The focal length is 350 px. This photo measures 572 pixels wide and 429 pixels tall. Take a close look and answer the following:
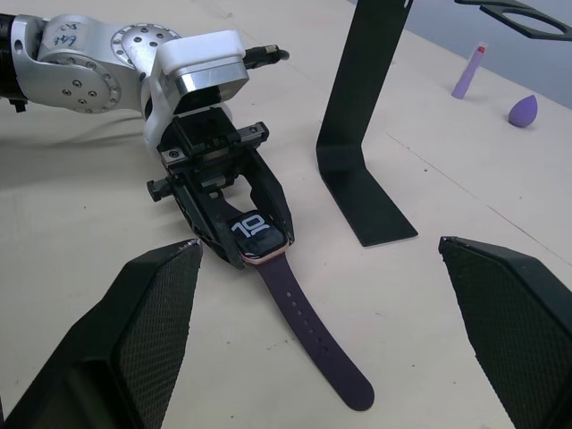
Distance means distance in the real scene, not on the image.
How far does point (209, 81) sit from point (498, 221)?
0.294 m

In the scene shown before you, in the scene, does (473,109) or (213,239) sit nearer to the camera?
(213,239)

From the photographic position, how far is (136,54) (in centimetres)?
24.5

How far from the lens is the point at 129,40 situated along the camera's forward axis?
0.247m

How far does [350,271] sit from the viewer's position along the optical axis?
0.256 meters

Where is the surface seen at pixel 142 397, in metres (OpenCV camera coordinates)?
(-0.027, 0.034, 0.063)

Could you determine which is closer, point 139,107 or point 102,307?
point 102,307

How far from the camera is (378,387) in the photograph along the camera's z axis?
19.7 centimetres

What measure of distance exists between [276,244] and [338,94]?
15.9cm

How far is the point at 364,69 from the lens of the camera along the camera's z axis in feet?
0.935

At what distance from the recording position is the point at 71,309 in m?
0.203

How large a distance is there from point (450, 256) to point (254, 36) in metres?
0.577

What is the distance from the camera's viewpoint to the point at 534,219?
0.341m

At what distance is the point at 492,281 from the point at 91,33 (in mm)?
287

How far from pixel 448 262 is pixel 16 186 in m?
0.306

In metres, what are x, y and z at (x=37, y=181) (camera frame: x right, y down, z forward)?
(-0.197, -0.026, 0.271)

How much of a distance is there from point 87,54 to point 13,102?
89mm

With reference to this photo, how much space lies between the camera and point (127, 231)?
25.0 cm

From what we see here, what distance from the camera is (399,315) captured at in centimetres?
23.3

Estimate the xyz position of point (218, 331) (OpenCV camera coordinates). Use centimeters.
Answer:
(-4.1, 6.9, 20.7)

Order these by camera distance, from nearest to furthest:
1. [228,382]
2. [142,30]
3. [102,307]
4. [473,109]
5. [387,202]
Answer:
[102,307] < [228,382] < [142,30] < [387,202] < [473,109]

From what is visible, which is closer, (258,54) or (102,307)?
(102,307)

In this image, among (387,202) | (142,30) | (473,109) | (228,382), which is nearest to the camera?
(228,382)
